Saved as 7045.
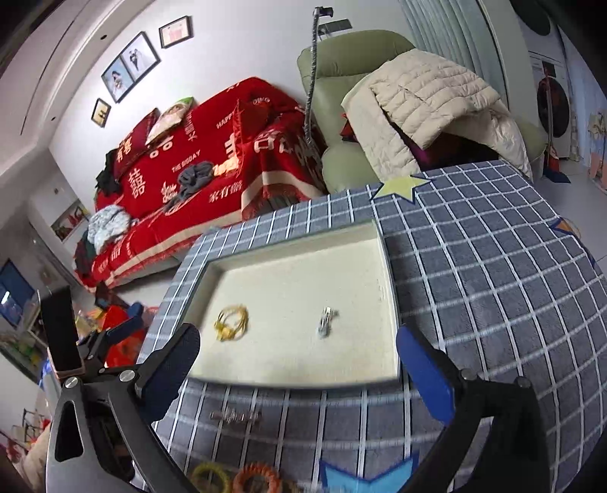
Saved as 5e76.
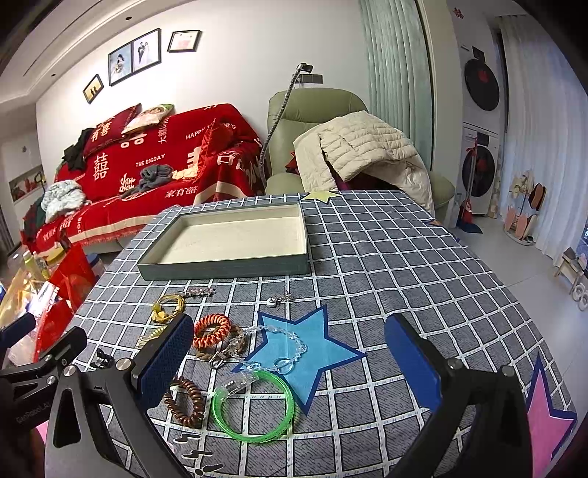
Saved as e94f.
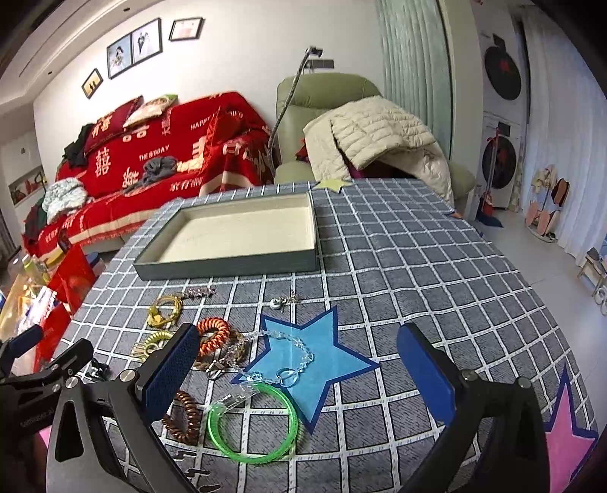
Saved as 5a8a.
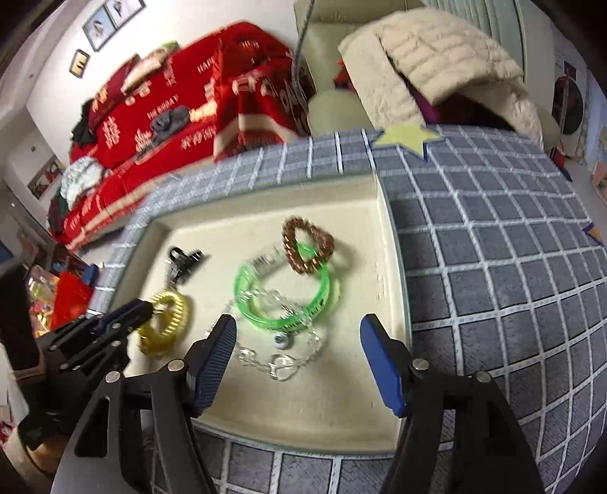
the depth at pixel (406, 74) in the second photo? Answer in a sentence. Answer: From the lens, pixel (406, 74) in the second photo is about 951 millimeters away.
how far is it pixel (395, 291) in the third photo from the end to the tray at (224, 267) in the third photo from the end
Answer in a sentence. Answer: The estimated distance from the tray at (224, 267) in the third photo from the end to pixel (395, 291) in the third photo from the end is 247 millimeters.
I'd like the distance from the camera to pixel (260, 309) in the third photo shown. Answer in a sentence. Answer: Pixel (260, 309) in the third photo shown is at a depth of 265 millimeters.
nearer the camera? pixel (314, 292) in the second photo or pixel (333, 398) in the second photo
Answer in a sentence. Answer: When pixel (314, 292) in the second photo and pixel (333, 398) in the second photo are compared by distance to the camera, the closer is pixel (333, 398) in the second photo.
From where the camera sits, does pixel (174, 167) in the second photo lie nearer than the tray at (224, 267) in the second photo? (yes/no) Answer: no
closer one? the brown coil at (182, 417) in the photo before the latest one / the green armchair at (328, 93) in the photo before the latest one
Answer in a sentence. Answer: When the brown coil at (182, 417) in the photo before the latest one and the green armchair at (328, 93) in the photo before the latest one are compared by distance to the camera, the closer is the brown coil.
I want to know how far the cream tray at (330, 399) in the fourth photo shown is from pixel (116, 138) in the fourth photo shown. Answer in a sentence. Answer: The Euclidean distance from the cream tray at (330, 399) in the fourth photo shown to pixel (116, 138) in the fourth photo shown measures 2200 millimeters.
